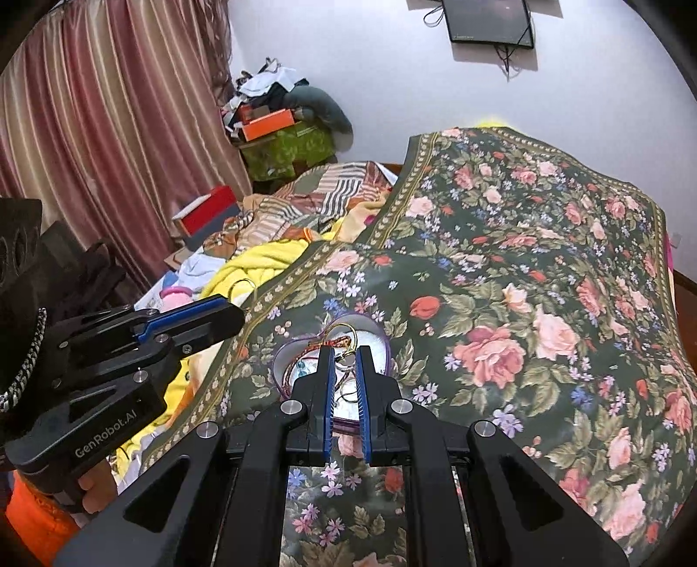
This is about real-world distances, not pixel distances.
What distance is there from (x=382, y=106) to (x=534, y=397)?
155.0cm

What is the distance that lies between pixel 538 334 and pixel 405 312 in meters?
0.132

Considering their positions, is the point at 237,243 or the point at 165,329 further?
the point at 237,243

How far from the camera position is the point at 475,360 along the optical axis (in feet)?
0.624

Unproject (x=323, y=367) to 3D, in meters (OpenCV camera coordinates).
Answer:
(-0.006, 0.031, 0.102)

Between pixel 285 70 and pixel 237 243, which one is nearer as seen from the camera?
pixel 237 243

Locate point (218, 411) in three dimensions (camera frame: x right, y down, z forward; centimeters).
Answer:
(-12.9, 13.1, 24.5)

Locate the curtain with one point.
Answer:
[109, 131]

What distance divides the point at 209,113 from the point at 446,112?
4.601ft

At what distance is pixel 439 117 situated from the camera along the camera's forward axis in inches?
44.20

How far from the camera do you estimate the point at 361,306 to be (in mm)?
278

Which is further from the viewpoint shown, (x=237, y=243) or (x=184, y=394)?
(x=237, y=243)

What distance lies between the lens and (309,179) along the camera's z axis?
104.0cm

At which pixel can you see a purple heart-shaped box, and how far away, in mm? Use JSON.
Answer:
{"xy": [283, 355], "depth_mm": 224}

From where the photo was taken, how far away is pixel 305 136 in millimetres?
1374

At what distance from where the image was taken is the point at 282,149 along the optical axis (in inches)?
51.36

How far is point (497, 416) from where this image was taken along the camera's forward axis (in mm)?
159

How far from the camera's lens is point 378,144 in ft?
4.765

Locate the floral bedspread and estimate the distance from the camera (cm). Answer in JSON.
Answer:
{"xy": [522, 283], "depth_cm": 23.2}

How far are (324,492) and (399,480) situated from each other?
5.7 cm
